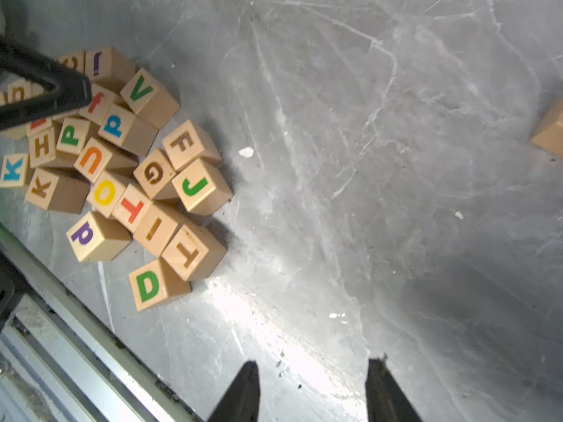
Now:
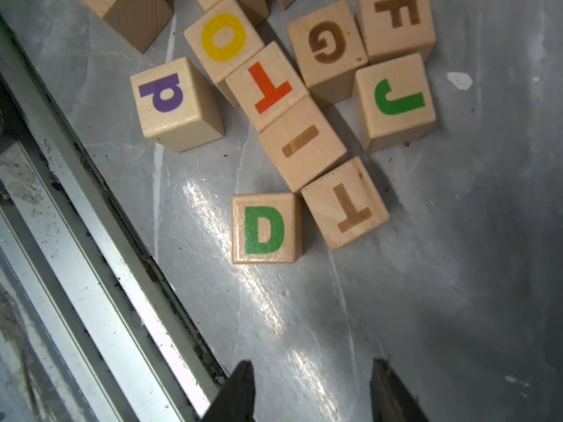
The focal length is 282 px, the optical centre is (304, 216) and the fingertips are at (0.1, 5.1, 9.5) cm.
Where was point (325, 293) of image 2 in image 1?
[211, 309]
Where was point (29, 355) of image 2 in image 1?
out of view
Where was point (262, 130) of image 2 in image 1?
[135, 232]
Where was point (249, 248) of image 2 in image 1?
[144, 298]
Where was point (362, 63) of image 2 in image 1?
[174, 175]
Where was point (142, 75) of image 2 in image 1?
[71, 230]
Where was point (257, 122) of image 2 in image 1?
[132, 229]
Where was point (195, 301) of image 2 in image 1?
[140, 347]
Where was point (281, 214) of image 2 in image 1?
[154, 272]
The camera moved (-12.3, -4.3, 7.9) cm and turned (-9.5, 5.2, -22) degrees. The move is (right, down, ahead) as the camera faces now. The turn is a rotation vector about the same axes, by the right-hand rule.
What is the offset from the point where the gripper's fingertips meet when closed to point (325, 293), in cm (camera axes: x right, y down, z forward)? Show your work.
Match in image 1: (211, 309)
Lens distortion: small
Without the rotation = (211, 309) rotated by (9.5, -5.2, 22) degrees = (166, 217)
Shift in x = 166 − 325 = -159 px
Pixels from centre = 166 − 304 = -138 px
Depth = (focal length × move right − pixels from centre × move ahead) ÷ shift = (282 × (-12.3) − (-138) × 7.9) ÷ (-159) = (-3468.6 − (-1090.2)) ÷ (-159) = -2378.4 ÷ (-159) = 15.0 cm
Right of the camera ≈ 1.1 cm
Down from the camera ≈ 3.8 cm
Offset = (right, down, depth) − fingertips = (1.1, 3.8, 15.0) − (0.1, 5.1, 9.5) = (1.0, -1.3, 5.5) cm
Between the fingers? no
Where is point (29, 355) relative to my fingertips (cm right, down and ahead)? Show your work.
Match in image 1: out of view, so can't triangulate
Depth by eye ≈ 15.9 cm
Right of the camera ≈ -15.6 cm
Down from the camera ≈ 7.4 cm
Offset = (right, down, depth) − fingertips = (-15.6, 7.4, 15.9) − (0.1, 5.1, 9.5) = (-15.7, 2.3, 6.4) cm
Between the fingers? no
